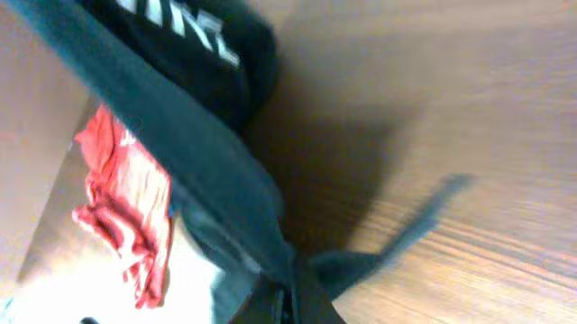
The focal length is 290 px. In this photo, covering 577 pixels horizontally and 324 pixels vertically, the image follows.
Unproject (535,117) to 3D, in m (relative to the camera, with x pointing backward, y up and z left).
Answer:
(-0.306, 0.046, -0.265)

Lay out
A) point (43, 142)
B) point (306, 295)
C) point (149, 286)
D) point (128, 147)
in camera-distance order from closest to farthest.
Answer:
1. point (306, 295)
2. point (149, 286)
3. point (128, 147)
4. point (43, 142)

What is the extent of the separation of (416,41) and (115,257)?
0.65 m

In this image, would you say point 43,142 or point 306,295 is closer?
point 306,295

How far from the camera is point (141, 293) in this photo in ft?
1.59

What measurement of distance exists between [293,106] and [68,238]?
0.62 metres

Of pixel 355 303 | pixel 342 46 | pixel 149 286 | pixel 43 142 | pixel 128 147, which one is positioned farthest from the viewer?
pixel 43 142

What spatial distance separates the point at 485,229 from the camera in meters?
0.30

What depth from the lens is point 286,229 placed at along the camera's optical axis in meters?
0.41

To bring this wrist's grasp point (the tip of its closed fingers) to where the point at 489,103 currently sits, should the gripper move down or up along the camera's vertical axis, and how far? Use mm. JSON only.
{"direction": "up", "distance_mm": 101}

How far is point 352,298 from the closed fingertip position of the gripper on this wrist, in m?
0.29

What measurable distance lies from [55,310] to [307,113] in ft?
2.27

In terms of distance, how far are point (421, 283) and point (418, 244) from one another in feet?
0.14

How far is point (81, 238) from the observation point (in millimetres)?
656

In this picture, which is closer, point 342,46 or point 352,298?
point 352,298

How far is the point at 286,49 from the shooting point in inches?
19.99

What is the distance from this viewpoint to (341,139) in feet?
1.34

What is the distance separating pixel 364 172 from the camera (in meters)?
0.38

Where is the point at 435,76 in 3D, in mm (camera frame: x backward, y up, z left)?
(-370, 109, -190)

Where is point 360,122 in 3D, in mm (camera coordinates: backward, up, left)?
(-403, 53, -102)

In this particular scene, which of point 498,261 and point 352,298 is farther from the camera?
point 352,298

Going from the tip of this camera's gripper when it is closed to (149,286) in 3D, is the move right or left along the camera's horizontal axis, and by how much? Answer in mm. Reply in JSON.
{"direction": "left", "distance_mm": 232}

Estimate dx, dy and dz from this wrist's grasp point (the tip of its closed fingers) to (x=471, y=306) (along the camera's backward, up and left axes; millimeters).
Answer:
(-195, -111, -185)

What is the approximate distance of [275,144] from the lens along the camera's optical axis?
0.46m

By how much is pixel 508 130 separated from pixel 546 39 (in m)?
0.11

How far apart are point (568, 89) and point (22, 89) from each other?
1.02 m

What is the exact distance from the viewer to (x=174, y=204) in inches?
20.66
